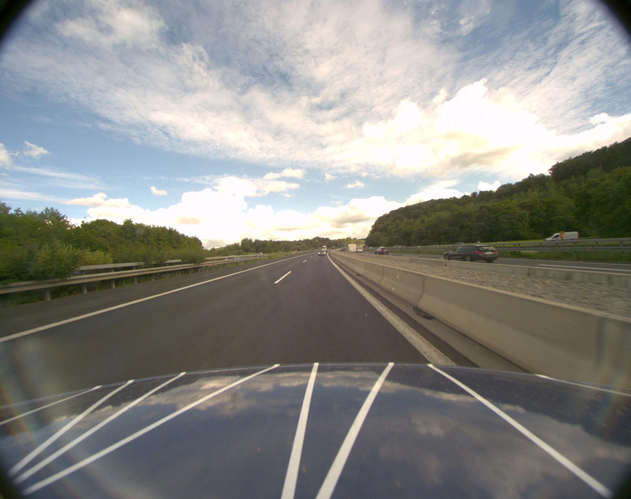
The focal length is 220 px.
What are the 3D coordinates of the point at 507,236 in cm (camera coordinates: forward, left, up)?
(7758, -6671, 521)

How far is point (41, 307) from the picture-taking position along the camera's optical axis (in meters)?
7.39

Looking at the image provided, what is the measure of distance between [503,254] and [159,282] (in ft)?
70.3

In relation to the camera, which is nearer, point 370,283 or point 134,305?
point 134,305

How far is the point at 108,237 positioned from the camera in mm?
45299

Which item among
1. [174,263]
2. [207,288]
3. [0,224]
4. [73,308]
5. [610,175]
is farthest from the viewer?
[610,175]

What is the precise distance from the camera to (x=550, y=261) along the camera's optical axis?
17.5 meters

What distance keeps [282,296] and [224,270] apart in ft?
46.6

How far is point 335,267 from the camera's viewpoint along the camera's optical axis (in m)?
19.5

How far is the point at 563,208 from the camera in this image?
74.1 m

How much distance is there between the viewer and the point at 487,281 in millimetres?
5884

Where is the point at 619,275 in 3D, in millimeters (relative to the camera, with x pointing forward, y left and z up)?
(9553, -13067, -1031)

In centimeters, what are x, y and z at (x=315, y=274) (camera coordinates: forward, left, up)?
(1517, 5, -152)

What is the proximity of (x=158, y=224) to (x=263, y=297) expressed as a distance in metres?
67.8

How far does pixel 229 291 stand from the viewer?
373 inches

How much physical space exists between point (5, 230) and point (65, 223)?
7.76 metres

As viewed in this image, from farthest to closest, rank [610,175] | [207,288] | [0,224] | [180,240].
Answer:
[180,240] > [610,175] > [0,224] > [207,288]

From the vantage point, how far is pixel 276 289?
381 inches

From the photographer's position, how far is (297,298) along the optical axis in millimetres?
7682

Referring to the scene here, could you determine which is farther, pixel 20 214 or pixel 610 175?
pixel 610 175

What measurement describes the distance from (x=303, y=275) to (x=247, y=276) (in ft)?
12.3

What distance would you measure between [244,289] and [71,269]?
6.58 meters

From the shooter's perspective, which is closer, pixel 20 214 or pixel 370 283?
pixel 370 283
